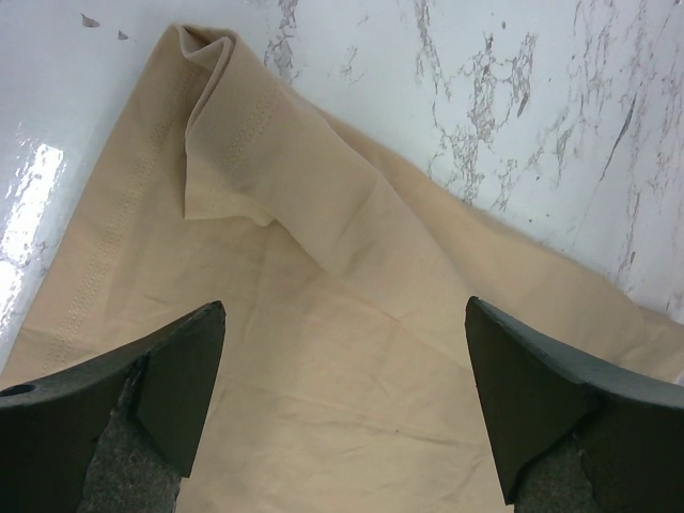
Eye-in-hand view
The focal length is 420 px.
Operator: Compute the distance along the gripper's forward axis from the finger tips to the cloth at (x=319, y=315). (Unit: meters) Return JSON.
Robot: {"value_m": 0.071}
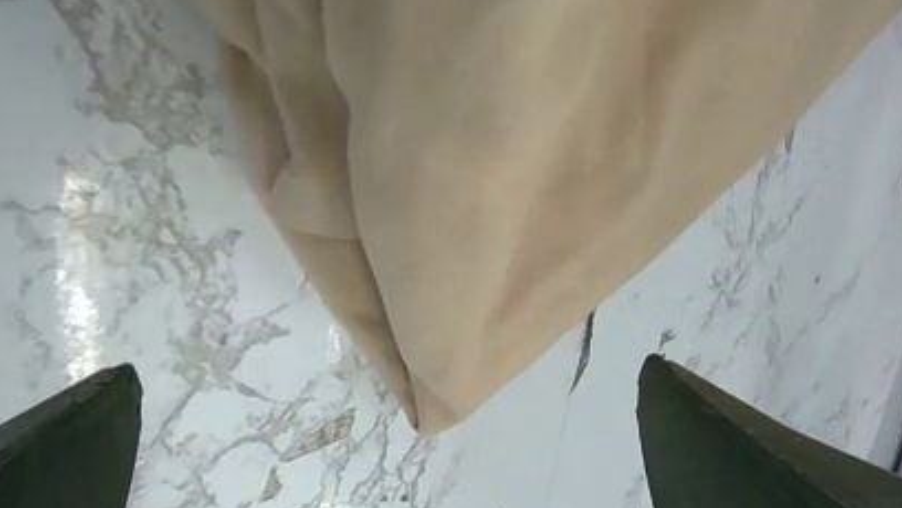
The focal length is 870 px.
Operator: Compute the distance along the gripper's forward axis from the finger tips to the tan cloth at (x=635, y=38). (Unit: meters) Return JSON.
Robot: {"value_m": 0.111}
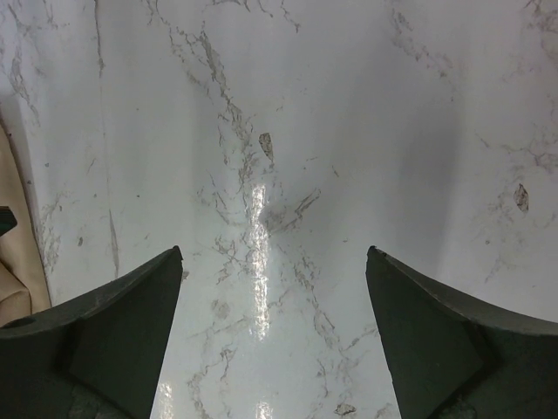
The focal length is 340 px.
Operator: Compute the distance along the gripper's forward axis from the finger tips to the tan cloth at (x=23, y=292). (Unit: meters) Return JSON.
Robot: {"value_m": 0.037}
